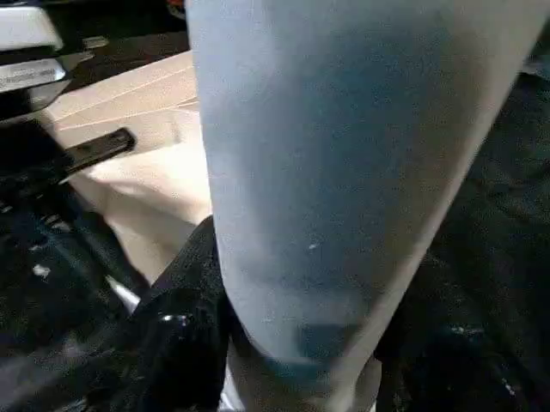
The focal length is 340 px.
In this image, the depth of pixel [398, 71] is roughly 1.6 inches.
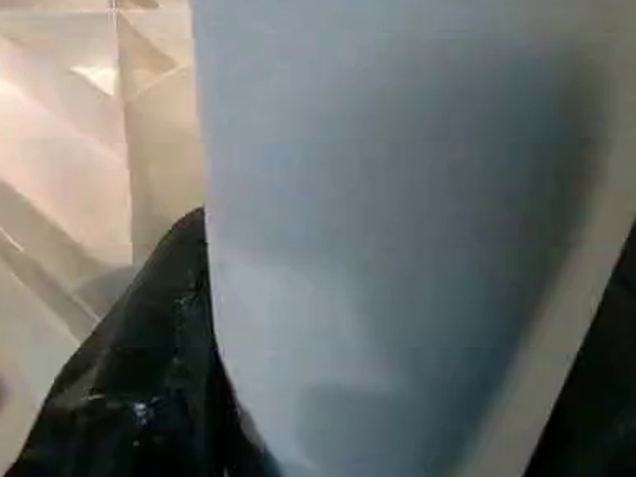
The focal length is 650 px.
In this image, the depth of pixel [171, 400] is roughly 2.5 inches.
